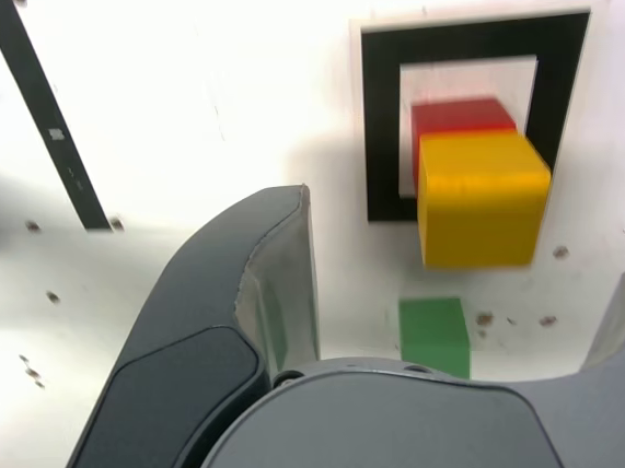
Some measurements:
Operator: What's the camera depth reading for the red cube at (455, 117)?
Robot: 19.2 centimetres
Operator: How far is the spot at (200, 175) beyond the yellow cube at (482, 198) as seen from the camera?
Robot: 10.2 centimetres
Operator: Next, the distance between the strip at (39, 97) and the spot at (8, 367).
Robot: 28.7 centimetres
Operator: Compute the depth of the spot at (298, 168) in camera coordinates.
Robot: 24.0 centimetres
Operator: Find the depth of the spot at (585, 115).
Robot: 20.6 centimetres
